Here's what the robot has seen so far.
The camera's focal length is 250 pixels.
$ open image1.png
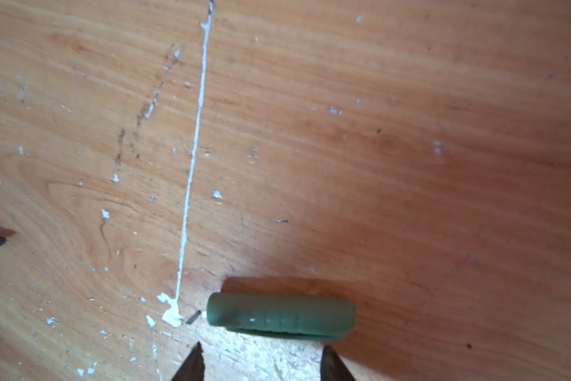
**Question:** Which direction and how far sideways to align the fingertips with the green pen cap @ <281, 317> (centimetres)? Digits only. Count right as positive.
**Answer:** 0.6

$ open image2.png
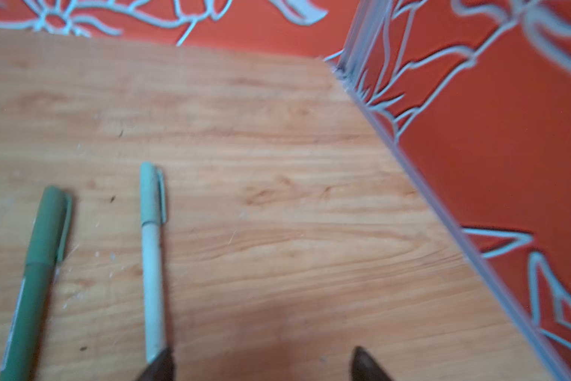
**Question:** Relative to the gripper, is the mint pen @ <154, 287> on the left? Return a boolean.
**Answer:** true

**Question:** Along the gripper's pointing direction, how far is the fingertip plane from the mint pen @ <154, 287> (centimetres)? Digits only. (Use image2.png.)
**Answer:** 5.6

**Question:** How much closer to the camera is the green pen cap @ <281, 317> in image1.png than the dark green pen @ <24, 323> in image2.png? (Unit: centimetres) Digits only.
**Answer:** 3.2

